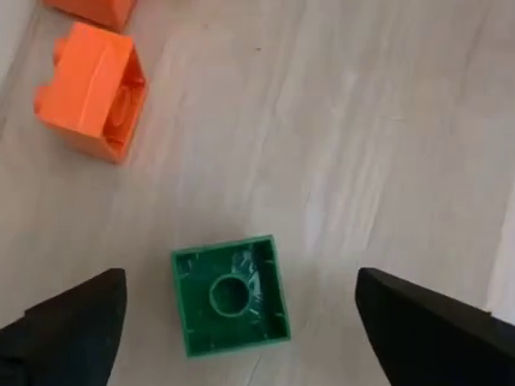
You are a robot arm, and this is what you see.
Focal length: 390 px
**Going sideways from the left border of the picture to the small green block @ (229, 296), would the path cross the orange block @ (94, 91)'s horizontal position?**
Yes.

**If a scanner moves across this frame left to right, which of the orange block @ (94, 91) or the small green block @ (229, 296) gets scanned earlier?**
The orange block.

